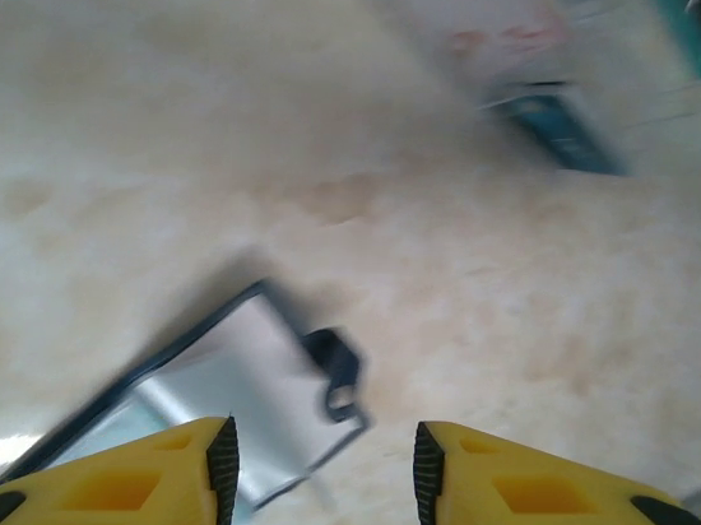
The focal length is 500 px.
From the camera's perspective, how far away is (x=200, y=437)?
0.261 feet

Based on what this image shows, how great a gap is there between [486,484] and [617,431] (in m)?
0.478

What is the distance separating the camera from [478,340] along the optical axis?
0.341m

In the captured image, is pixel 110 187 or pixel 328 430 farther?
pixel 328 430

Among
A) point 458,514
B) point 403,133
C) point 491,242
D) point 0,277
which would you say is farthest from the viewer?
point 491,242

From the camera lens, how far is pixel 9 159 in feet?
0.580

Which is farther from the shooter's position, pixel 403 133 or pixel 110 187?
pixel 403 133

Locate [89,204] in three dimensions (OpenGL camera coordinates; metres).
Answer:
(-0.104, 0.023, -0.195)

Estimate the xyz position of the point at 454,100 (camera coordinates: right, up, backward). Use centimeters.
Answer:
(6.1, 9.6, -29.8)

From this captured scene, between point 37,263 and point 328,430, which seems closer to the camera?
point 37,263

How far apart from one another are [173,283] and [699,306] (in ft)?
1.767

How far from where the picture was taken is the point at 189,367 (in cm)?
21.6

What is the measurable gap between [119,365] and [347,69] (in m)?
0.178

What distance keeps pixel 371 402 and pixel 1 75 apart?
23.7cm

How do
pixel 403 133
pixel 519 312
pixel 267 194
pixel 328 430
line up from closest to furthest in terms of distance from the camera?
pixel 267 194 < pixel 328 430 < pixel 403 133 < pixel 519 312

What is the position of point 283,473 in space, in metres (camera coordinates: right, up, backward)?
(-0.034, -0.106, -0.251)

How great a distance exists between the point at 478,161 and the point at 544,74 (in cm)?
6.0

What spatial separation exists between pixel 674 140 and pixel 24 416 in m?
0.521

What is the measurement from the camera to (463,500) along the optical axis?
67 mm

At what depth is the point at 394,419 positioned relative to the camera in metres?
0.307

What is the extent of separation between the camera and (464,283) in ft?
1.068

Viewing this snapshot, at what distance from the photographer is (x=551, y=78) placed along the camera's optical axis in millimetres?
281

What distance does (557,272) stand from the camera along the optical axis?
0.381 m
